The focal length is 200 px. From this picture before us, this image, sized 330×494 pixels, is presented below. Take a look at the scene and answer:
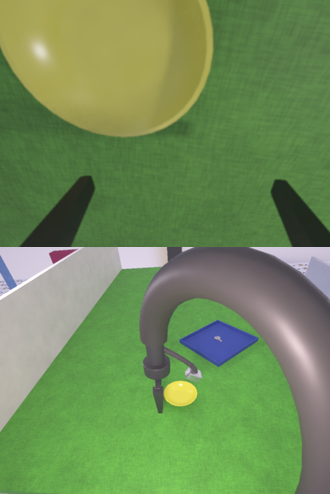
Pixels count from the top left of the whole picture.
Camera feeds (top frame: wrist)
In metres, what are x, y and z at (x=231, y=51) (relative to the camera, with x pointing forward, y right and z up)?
(0.124, 0.043, 0.046)

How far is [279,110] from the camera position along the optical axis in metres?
0.143

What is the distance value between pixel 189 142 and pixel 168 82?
0.196 ft

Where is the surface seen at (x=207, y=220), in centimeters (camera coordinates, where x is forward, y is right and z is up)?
(23.0, 5.0, -11.2)

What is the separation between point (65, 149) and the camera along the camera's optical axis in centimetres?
18.5

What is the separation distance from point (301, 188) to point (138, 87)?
18.2cm

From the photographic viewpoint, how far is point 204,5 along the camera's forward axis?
3.56 inches

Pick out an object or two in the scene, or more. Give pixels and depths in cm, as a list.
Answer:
- bowl (103, 31): 12.1 cm

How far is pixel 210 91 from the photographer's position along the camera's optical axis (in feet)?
0.461

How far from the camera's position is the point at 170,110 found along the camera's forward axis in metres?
0.129

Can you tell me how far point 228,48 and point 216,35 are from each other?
0.037 feet

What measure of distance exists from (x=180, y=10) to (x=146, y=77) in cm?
4.7

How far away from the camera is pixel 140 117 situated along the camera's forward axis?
0.139m

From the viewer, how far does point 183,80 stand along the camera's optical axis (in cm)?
12.3

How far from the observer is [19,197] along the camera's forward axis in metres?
0.233
